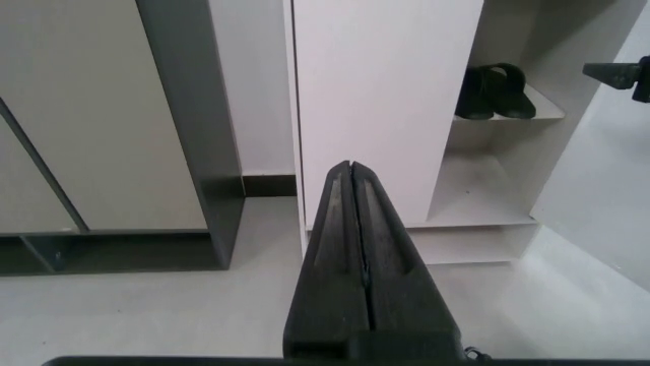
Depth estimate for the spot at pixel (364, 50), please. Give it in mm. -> Approx. 515 millimeters.
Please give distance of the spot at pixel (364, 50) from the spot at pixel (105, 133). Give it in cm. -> Approx. 46.7 centimeters.
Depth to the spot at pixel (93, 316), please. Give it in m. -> Approx. 0.737 meters.
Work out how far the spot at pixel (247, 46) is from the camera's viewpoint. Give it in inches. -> Approx. 30.7 inches.
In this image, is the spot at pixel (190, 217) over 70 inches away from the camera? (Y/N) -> N.
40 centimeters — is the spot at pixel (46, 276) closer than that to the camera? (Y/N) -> N.
